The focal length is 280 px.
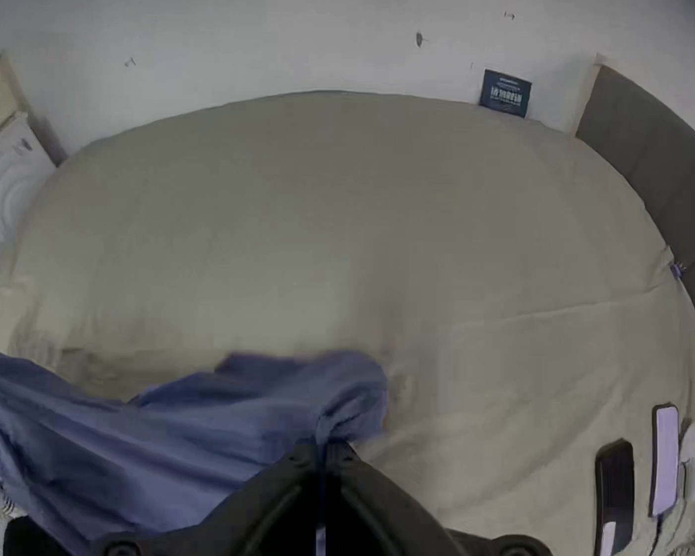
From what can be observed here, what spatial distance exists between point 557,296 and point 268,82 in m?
0.98

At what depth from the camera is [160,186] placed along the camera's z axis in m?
0.48

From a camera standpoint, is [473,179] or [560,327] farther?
[473,179]

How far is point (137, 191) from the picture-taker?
0.48 m

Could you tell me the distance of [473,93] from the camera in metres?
0.77

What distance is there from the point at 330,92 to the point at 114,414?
95.3cm

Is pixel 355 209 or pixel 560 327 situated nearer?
pixel 560 327

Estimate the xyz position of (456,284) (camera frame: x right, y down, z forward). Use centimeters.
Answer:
(13.2, 0.5, 32.9)

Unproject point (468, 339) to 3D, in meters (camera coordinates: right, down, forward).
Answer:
(0.134, 0.063, 0.288)

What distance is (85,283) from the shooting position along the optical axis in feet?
1.11

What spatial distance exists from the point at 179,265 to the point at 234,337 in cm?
15.2

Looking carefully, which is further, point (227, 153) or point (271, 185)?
point (227, 153)

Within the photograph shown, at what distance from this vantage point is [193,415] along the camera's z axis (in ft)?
0.63

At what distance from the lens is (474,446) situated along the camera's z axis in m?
0.22

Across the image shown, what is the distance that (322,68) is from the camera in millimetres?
751

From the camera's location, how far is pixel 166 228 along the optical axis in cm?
39.8

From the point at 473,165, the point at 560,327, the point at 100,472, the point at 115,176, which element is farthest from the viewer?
the point at 115,176

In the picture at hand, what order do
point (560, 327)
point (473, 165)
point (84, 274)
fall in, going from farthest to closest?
1. point (473, 165)
2. point (84, 274)
3. point (560, 327)

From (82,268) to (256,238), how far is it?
35.0 centimetres

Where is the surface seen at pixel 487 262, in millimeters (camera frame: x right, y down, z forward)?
(185, -25, 349)

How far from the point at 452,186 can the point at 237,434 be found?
1.517 feet

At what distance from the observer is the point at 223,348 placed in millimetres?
283

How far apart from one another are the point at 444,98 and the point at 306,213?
2.452ft
